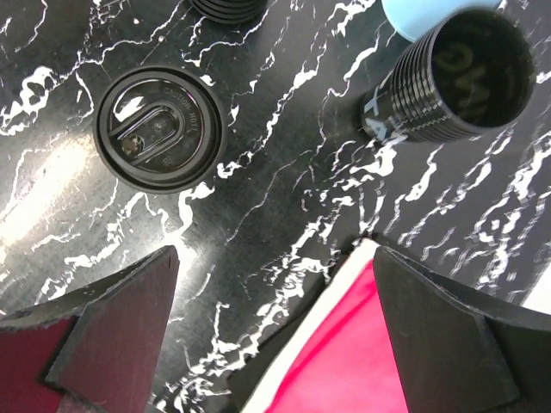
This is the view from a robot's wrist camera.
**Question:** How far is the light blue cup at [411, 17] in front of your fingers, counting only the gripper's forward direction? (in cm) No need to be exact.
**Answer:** Estimated 29 centimetres.

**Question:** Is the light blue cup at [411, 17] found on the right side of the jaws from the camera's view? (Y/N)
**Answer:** Y

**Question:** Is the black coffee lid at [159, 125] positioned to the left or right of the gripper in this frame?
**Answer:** My answer: left.

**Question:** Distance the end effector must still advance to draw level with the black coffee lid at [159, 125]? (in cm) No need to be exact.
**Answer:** 11 centimetres.

